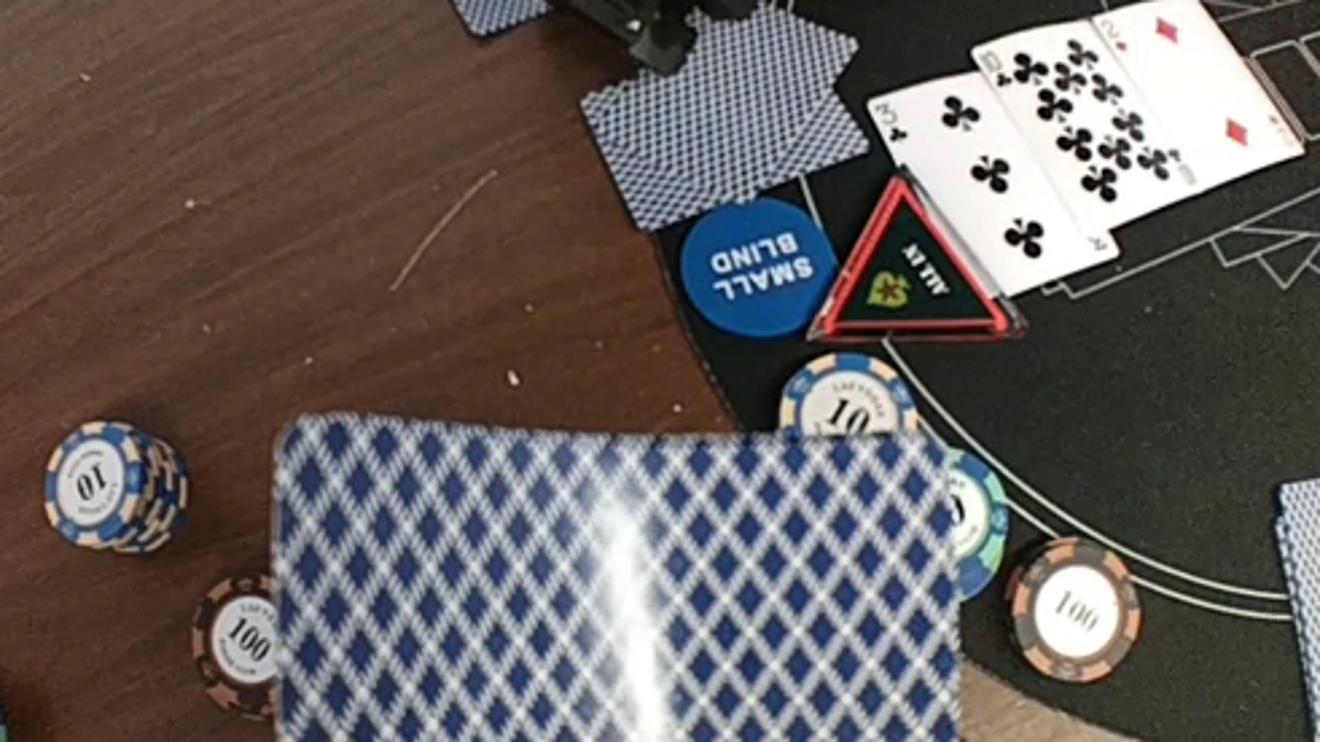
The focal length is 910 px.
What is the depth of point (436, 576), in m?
0.070
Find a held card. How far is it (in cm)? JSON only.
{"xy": [614, 660], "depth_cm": 7.0}
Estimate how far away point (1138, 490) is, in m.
0.248
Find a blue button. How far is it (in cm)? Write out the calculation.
Pixel: (748, 270)
Endpoints: (688, 232), (820, 298)
Span in the image = sqrt((820 - 688)^2 + (298 - 232)^2) = 148 px
True span ≈ 4.7 cm
Depth = focal length * true span / span in the image = 910 * 4.7 / 148 = 28.9 cm
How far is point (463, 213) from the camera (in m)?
0.306
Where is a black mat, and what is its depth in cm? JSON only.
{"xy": [1281, 302], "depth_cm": 27.0}
